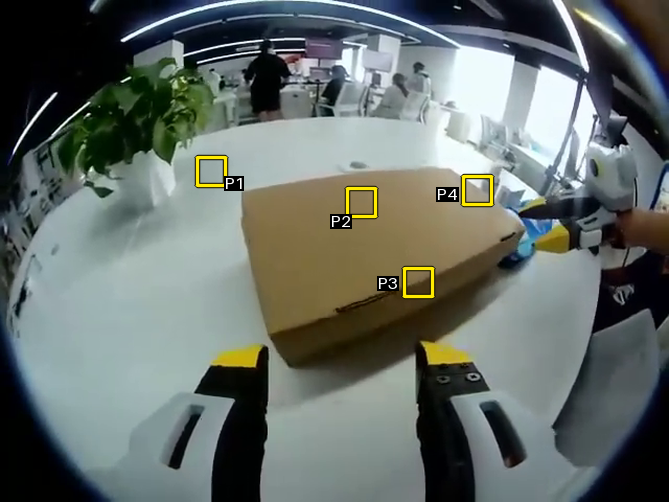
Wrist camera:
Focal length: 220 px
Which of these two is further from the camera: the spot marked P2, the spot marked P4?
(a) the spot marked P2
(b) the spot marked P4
(b)
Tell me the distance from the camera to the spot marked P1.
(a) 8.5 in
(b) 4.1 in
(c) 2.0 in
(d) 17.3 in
(d)
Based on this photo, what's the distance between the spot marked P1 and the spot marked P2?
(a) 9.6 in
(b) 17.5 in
(b)
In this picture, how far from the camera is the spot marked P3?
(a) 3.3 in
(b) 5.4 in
(b)
